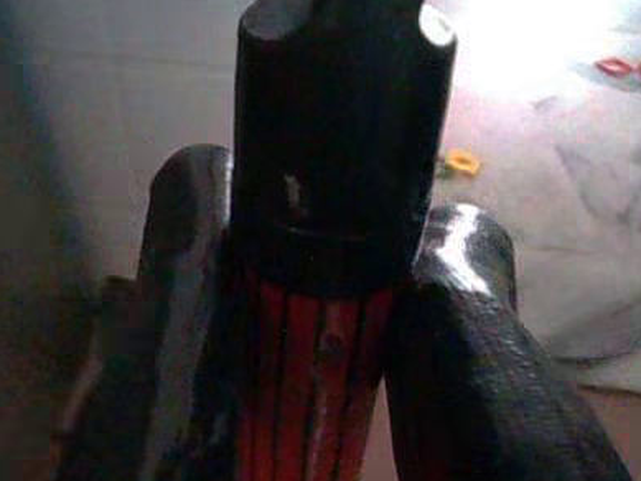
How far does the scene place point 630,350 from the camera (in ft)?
3.609

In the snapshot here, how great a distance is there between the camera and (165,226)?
0.277ft

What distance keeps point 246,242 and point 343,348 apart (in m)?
0.018

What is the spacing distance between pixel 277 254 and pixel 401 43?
26mm

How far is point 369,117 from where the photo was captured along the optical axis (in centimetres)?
6.4

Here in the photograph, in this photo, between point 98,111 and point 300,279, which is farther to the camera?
point 98,111

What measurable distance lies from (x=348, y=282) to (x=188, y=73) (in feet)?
2.461

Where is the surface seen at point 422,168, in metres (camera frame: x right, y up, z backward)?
(0.010, 0.007, -0.070)

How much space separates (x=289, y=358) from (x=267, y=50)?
3.7 centimetres

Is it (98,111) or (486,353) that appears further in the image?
(98,111)

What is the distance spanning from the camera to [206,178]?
0.089 metres

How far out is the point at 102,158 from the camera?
0.882 meters

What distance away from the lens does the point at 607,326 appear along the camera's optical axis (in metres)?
1.135

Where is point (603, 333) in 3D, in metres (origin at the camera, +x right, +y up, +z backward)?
(0.453, -0.148, -1.122)

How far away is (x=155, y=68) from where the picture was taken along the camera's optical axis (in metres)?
0.782

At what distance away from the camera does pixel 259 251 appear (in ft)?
0.247

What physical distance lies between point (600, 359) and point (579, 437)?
111.5 centimetres

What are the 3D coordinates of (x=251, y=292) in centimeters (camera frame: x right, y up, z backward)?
(-0.8, -0.6, -7.8)

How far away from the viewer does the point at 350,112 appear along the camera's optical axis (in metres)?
0.064

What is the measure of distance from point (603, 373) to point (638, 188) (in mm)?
510
